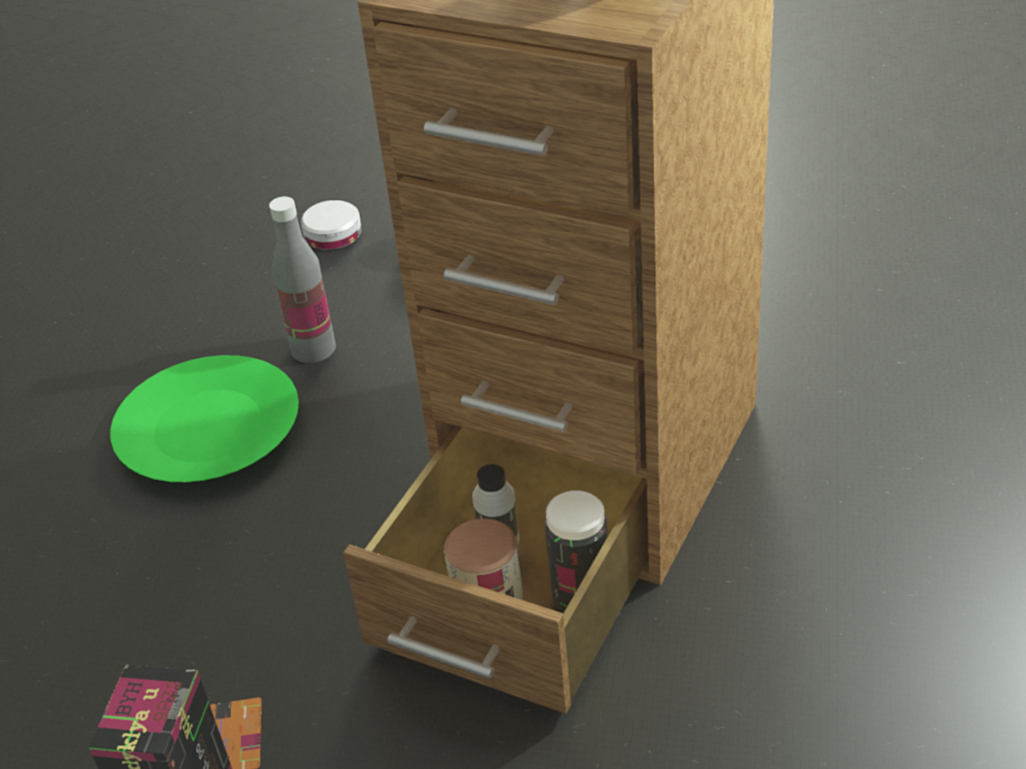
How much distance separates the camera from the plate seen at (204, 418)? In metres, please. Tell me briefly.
About 1.81 m from the camera.
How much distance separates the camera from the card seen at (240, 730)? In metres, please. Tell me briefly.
About 1.45 m from the camera.
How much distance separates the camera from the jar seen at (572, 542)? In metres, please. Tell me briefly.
About 1.43 m from the camera.
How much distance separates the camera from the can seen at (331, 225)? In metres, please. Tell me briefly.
About 2.07 m from the camera.
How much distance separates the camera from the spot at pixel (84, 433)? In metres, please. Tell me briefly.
About 1.82 m from the camera.
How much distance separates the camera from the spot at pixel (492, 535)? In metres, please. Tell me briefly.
About 1.45 m from the camera.
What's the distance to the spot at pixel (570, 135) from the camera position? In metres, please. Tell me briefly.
About 1.21 m from the camera.
